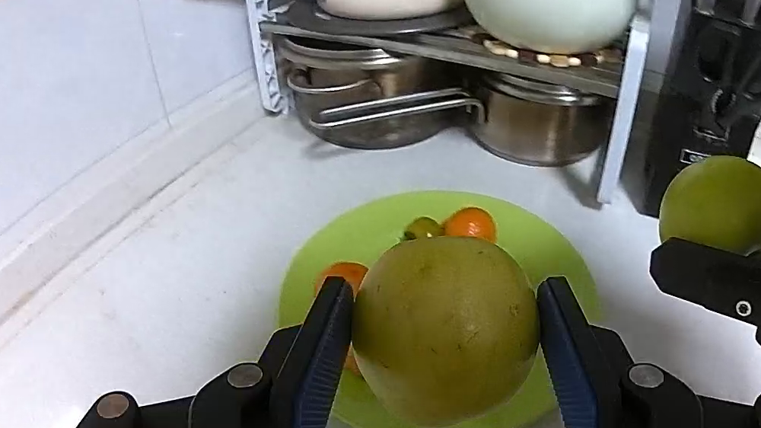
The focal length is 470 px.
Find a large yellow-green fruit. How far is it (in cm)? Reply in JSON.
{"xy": [443, 315], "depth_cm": 10.1}
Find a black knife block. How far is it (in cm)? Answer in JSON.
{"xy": [726, 71], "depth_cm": 29.7}
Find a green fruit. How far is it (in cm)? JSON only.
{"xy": [722, 202], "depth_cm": 12.9}
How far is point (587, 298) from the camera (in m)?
0.309
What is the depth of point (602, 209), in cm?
41.4
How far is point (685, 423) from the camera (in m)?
0.062
